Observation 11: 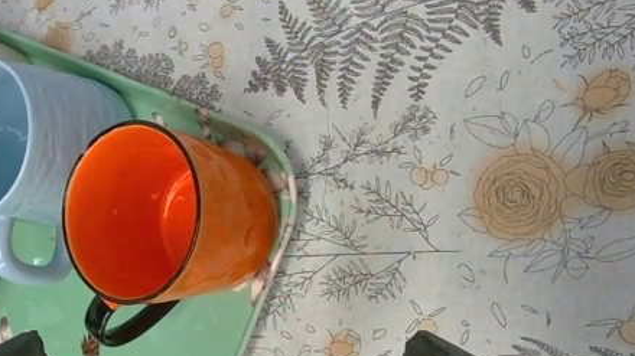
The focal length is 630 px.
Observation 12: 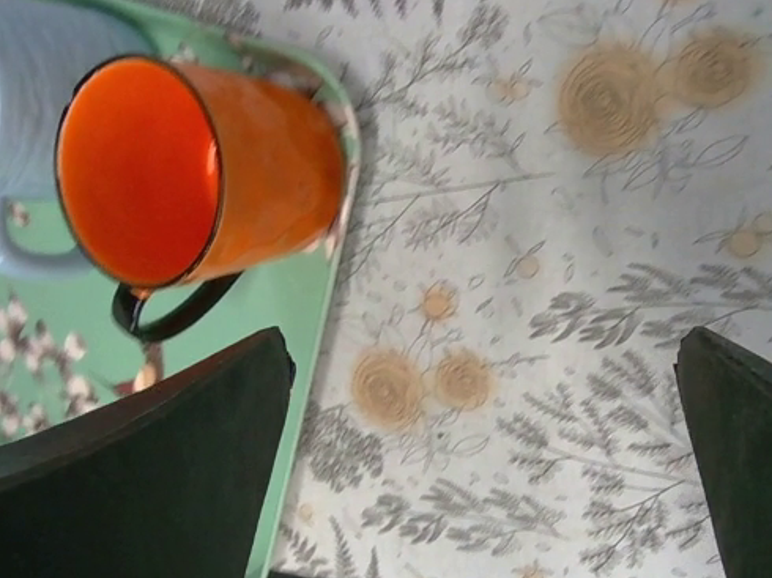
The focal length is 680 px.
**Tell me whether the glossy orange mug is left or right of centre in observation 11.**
Left.

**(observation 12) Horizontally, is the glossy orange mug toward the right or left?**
Left.

